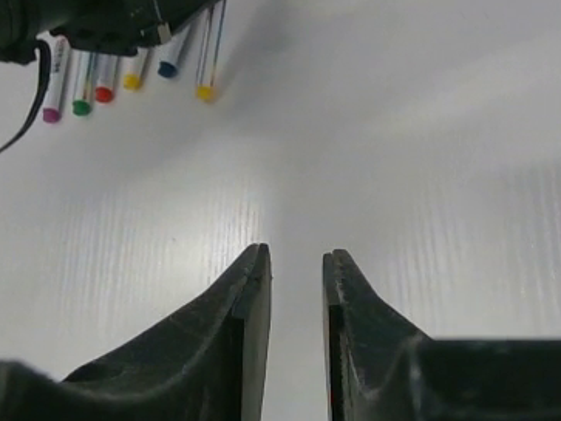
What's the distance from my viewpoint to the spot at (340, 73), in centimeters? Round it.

33

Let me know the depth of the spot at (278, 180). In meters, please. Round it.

0.33

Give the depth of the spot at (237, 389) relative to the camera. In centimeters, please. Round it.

10

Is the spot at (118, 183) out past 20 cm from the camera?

Yes

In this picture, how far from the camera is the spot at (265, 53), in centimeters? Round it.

36

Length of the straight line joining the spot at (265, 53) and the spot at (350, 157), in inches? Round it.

4

